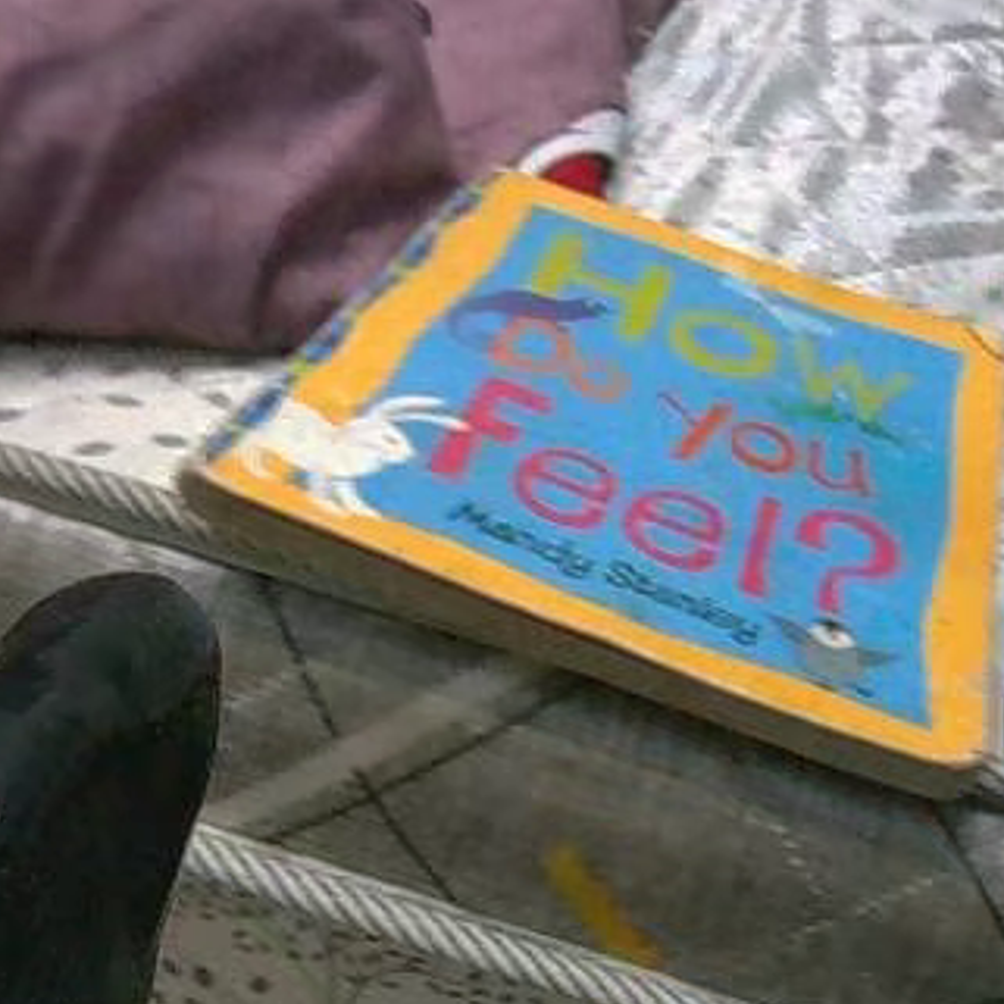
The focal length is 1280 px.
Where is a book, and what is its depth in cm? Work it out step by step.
Position in the image: (674, 445)
Edge pixels: (313, 339), (994, 579)
Size in pixels = √((994 - 313)² + (579 - 339)²) = 722 px
True size ≈ 16.6 cm
Depth = focal length · true size / size in pixels = 1280 · 16.6 / 722 = 29.4 cm
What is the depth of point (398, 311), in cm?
31.7
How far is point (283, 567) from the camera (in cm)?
26.9
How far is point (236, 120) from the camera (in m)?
0.314
